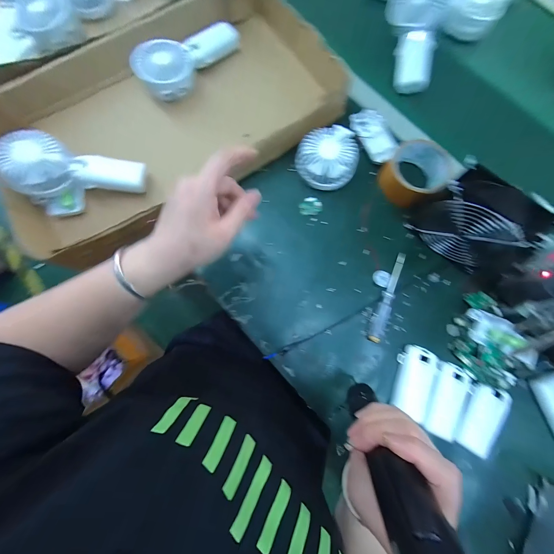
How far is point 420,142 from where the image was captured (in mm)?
383

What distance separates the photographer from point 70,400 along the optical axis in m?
0.262

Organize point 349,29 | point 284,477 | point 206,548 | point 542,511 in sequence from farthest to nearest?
point 349,29 → point 542,511 → point 284,477 → point 206,548

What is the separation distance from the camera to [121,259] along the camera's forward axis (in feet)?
0.814

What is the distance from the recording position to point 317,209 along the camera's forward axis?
15.74 inches

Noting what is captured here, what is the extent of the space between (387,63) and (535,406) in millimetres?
610

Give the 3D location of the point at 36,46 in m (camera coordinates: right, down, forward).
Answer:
(-0.419, -0.401, 0.438)

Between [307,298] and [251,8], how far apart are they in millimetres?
527

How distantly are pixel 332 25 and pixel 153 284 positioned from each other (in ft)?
1.825

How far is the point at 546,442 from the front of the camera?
33.6cm

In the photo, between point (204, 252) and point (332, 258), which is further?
point (332, 258)

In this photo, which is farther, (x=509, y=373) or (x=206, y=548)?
(x=509, y=373)

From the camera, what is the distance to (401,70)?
17.28 inches

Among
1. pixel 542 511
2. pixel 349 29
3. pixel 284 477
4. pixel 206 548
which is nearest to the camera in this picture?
pixel 206 548

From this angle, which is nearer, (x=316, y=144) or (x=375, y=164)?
(x=316, y=144)

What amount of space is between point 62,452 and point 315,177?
1.314 feet

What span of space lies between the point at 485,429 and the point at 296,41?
0.685 metres

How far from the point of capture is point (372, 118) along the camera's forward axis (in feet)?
1.396

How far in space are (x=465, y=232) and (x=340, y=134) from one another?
22.4 cm

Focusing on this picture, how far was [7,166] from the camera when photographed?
0.330 metres

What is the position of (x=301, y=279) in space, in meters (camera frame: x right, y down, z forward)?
(0.038, 0.003, 0.385)

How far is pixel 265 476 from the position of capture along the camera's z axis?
224mm

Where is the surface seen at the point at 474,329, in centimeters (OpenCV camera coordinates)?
(28.0, 7.4, 35.6)
